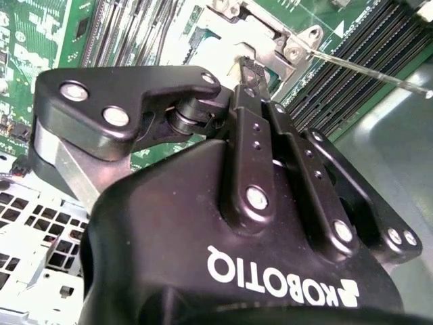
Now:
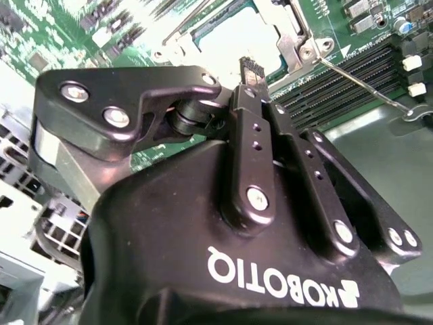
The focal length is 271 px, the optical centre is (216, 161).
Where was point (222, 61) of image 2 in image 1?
hidden
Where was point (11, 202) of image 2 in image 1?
[71, 288]
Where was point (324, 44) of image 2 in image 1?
[311, 33]
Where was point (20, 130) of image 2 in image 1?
[76, 211]
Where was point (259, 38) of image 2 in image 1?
[234, 60]
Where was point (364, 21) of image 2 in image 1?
out of view
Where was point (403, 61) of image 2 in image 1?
[418, 12]
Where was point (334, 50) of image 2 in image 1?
[326, 35]
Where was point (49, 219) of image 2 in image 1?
hidden
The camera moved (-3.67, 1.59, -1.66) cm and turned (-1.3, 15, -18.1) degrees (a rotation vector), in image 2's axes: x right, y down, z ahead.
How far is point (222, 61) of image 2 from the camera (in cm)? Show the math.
In image 1: hidden, so can't triangulate
Depth ≈ 17.2 cm
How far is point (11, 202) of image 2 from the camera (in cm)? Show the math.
In image 1: (71, 288)
Lens distortion: small
Corrected for the turn = (71, 288) rotated by (1.3, -15, 18.1) degrees = (-77, 234)
Shift in x = -77 - 11 = -88 px
Pixels from centre = -77 - 216 = -293 px
Depth = (focal length × move right - pixels from centre × move ahead) / shift = (271 × (-3.67) - (-293) × (-1.66)) / (-88) = (-994.57 - 486.38) / (-88) = -1480.95 / (-88) = 16.8 cm
